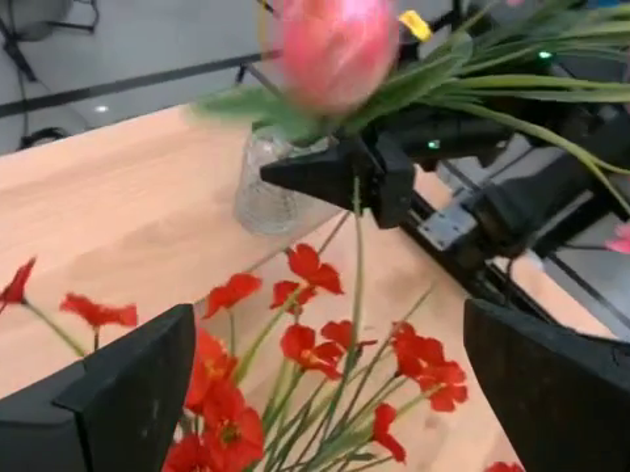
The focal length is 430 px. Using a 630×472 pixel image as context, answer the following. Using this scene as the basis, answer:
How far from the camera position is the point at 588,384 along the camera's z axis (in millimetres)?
70

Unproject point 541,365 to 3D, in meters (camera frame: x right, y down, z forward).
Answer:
(0.041, 0.024, 0.080)

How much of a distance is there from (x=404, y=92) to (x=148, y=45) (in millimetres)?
2251

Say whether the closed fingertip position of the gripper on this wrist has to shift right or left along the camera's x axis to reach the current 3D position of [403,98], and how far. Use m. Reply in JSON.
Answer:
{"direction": "right", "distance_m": 0.059}

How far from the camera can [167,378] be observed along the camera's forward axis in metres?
0.085

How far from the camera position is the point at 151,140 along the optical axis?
39.4 centimetres

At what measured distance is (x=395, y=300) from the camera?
594 millimetres

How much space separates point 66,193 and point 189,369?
29.0 centimetres

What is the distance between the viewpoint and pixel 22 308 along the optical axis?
0.264 m

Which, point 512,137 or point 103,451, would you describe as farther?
point 512,137

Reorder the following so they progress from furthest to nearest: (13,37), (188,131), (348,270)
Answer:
(13,37), (348,270), (188,131)

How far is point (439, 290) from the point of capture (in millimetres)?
638

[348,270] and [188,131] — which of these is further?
[348,270]

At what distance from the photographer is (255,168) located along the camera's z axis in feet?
1.179

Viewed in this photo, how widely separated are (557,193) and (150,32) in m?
2.295

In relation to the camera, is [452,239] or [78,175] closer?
[78,175]

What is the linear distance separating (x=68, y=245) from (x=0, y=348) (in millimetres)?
84

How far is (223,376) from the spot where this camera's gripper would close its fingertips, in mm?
103

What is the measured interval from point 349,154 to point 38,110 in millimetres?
1816

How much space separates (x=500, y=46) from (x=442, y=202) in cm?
50.2

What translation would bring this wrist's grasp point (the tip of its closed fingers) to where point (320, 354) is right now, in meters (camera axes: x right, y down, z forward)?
(0.000, 0.040, 0.106)

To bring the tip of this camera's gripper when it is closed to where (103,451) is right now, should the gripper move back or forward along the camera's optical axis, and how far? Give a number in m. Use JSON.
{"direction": "back", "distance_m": 0.048}

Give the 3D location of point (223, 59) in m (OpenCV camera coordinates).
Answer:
(-0.512, -0.985, 2.348)

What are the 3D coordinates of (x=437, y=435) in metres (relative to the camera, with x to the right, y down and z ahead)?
(0.141, 0.231, 0.495)

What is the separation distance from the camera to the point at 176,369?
3.54 inches

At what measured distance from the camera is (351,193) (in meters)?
0.319

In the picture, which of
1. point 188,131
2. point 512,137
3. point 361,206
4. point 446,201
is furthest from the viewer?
point 446,201
